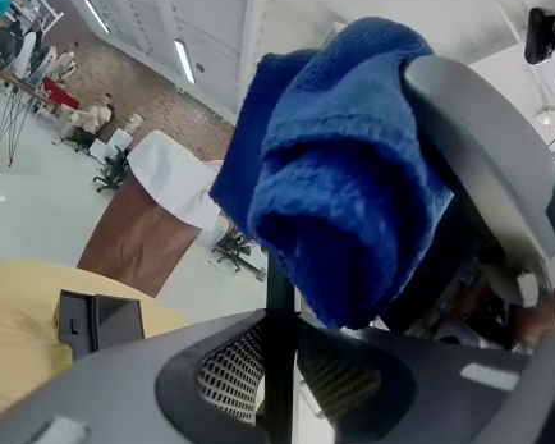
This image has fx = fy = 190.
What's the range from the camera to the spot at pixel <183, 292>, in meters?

1.96 meters

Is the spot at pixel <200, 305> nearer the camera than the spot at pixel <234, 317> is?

no

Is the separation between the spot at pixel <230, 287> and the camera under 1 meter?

no

